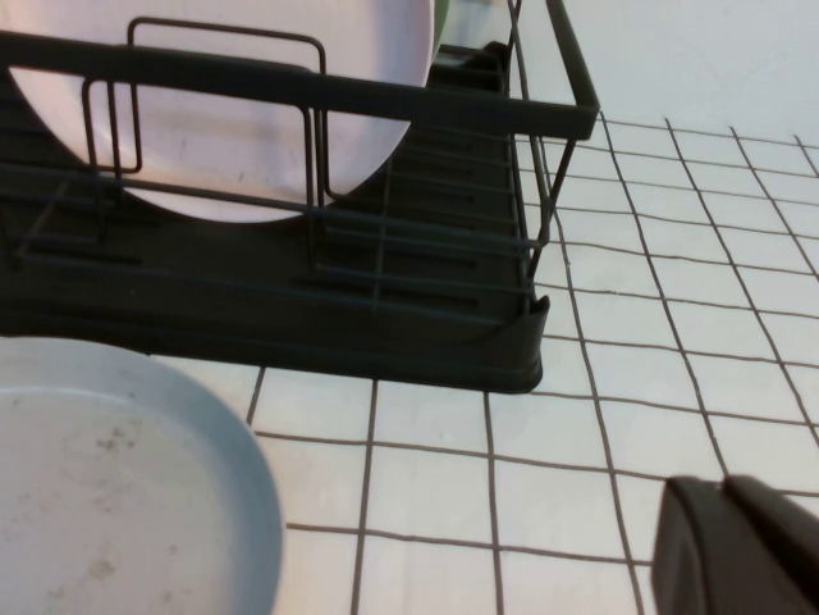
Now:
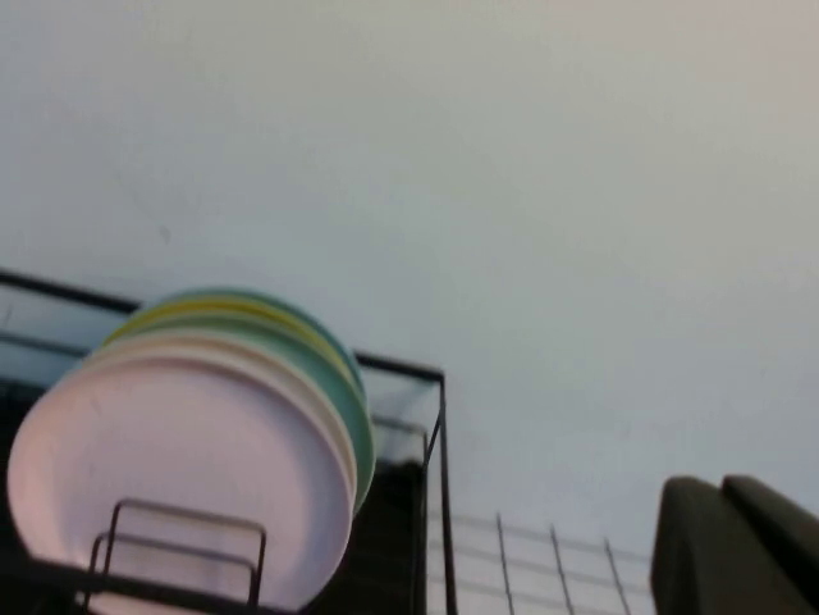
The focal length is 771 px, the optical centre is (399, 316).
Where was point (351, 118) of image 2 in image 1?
out of view
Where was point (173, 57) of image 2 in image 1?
out of view
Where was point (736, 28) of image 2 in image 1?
out of view
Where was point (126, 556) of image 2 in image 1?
[157, 115]
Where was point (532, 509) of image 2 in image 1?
[645, 94]
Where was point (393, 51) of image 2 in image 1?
out of view
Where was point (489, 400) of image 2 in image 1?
out of view
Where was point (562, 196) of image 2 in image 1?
out of view
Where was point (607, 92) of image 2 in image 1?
out of view
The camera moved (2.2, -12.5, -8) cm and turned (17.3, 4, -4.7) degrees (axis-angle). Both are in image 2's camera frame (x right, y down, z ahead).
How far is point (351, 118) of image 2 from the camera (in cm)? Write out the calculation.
Same point in image 1: out of view, so can't triangulate
Depth ~ 46.0 cm
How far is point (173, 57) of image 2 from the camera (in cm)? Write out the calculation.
Same point in image 1: out of view, so can't triangulate
Depth ~ 44.4 cm
